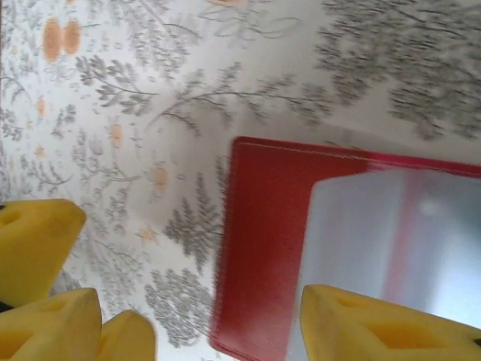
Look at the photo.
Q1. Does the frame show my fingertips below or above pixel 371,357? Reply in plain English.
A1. In the frame, the fingertips are above pixel 371,357.

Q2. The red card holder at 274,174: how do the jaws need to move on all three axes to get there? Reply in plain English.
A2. The displacement from the fingertips to the red card holder at 274,174 in the end-effector frame is 3.4 cm to the right, 0.0 cm up and 7.4 cm forward.

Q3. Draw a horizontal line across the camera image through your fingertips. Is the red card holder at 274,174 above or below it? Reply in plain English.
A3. The red card holder at 274,174 appears above the fingertips in the camera image.

